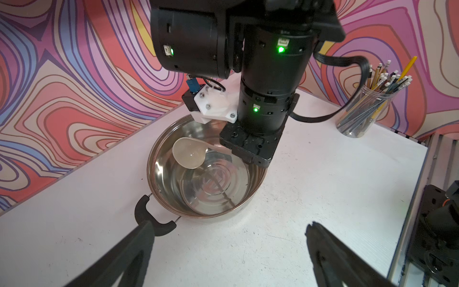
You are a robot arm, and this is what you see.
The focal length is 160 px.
1. Measured only along the gripper's pointing direction, how far away from the fingertips is the shiny steel pot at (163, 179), in cm?
Roughly 21.5cm.
2. My fingers vs the shiny steel pot: how far apart, left to right, in cm?
Left by 14.7cm.
